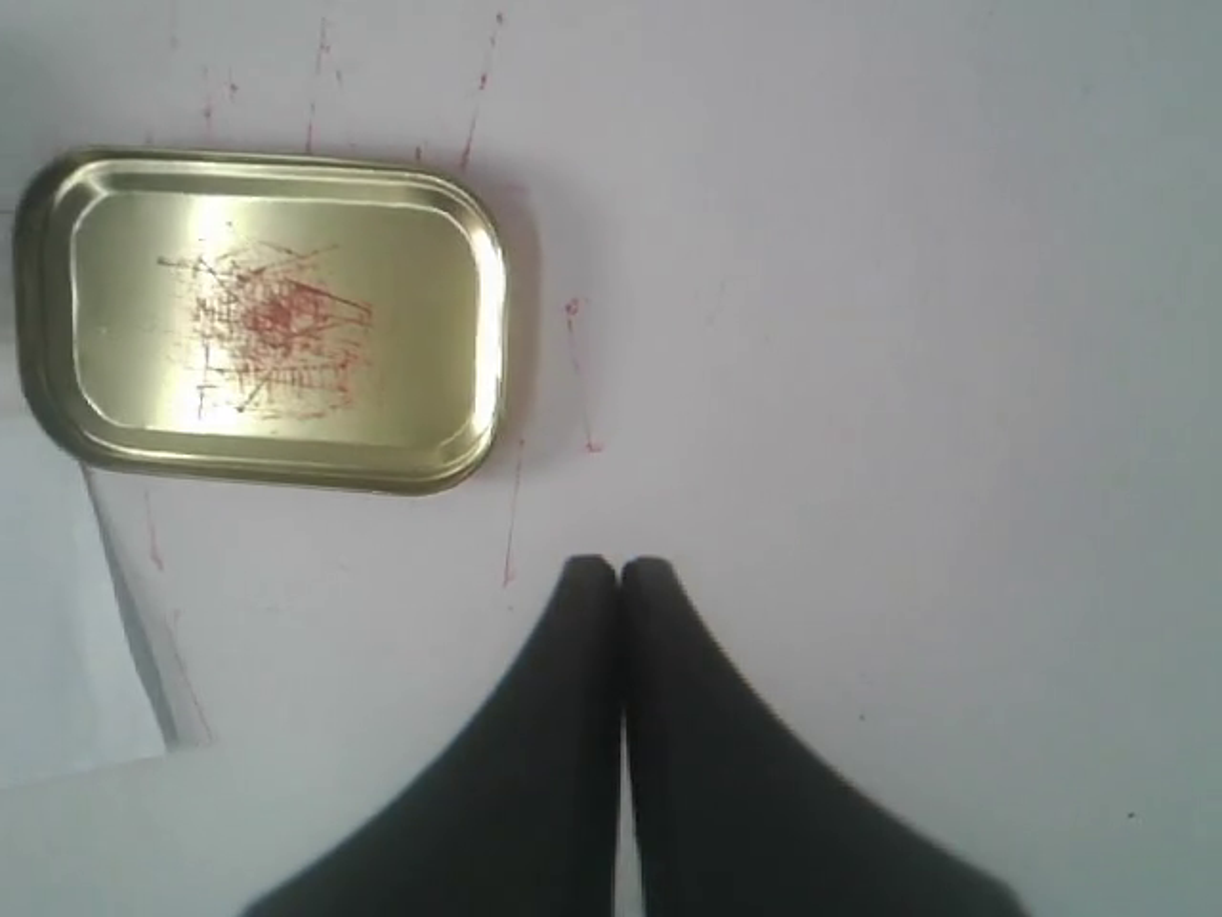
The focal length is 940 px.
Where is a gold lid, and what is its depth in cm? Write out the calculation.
Location: (268, 316)
Edges: (250, 478), (269, 155)
Size in the image = √((269 − 250)² + (478 − 155)²) = 324 px
Physical size ≈ 8.9 cm
Distance from the camera = focal length × physical size / size in the image = 940 × 8.9 / 324 = 25.8 cm
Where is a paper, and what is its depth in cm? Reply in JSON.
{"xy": [60, 633], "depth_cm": 28.5}
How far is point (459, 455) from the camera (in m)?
0.259
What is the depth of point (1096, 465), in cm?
24.1
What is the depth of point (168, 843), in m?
0.287
